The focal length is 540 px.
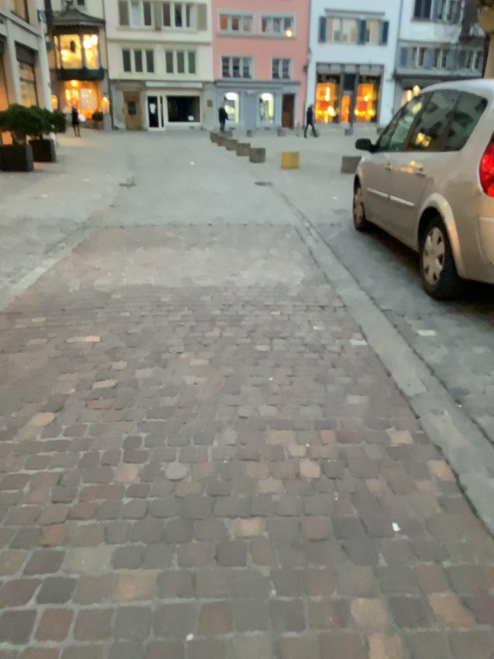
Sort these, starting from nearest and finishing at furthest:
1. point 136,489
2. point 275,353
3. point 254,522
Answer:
point 254,522 < point 136,489 < point 275,353

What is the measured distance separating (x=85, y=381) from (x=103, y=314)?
3.40ft

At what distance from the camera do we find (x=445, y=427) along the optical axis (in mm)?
2479

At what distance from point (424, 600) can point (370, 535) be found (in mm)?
278

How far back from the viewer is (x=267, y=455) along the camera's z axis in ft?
7.29

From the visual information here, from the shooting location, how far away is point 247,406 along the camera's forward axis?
260 cm

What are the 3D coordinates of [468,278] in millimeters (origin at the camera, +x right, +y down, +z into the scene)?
(1545, -307, 3758)

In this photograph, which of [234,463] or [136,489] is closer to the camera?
[136,489]

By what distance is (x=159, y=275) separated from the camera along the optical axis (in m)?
4.67

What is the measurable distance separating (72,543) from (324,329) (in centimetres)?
219

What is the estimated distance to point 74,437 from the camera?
2.35 metres

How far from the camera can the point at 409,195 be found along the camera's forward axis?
449 cm

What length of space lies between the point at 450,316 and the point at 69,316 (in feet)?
8.77

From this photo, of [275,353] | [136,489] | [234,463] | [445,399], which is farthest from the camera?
[275,353]

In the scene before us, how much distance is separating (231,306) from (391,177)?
197 centimetres

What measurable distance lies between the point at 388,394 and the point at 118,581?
1.66 meters

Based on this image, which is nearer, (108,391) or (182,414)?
(182,414)

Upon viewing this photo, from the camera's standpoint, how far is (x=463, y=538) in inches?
71.6

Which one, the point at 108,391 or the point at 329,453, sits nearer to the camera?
the point at 329,453

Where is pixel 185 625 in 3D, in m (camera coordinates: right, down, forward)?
(-0.16, 0.82, 1.47)

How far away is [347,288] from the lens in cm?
438

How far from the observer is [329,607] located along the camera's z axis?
1.53 m

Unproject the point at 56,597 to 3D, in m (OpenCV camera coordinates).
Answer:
(-0.55, 0.80, 1.57)
